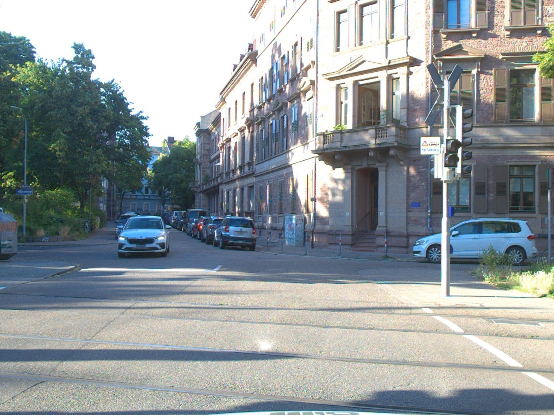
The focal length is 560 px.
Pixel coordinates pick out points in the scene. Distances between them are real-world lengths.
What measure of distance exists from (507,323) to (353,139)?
18.9m

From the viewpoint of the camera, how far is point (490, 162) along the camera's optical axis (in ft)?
79.8

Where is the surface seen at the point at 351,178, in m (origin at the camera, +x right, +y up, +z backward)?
(3.65, 1.34, -27.42)

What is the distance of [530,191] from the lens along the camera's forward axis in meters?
24.7

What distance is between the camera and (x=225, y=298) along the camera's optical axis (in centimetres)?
1048

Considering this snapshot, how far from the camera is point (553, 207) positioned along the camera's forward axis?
23.7 m

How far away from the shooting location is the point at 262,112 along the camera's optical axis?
40.9 metres

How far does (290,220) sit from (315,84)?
7.29 m

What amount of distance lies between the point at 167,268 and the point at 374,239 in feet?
44.0

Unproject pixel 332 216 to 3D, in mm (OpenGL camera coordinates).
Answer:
(2828, -435, -28225)

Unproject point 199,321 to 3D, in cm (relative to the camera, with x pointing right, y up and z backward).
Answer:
(-114, -159, -823)

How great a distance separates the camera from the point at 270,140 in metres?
39.2

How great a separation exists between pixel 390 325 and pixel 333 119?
70.1ft

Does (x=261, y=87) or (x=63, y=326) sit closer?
(x=63, y=326)

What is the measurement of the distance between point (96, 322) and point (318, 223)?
2166 cm

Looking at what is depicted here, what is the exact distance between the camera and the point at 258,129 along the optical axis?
138 ft

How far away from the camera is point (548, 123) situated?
2383cm

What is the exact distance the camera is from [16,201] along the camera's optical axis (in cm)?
3745

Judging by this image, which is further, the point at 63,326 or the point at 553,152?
the point at 553,152

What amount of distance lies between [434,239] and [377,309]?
40.6 feet

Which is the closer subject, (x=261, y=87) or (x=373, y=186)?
(x=373, y=186)

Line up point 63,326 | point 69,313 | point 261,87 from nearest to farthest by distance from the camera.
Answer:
1. point 63,326
2. point 69,313
3. point 261,87

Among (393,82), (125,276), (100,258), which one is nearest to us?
(125,276)
